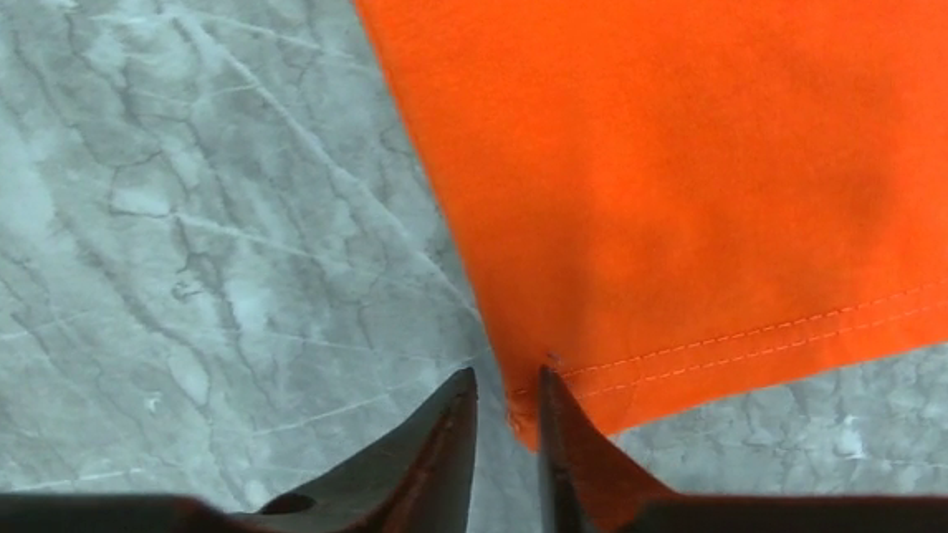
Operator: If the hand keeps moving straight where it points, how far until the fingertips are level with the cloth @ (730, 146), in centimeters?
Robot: 2.7cm
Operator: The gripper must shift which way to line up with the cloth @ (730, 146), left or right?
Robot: Right
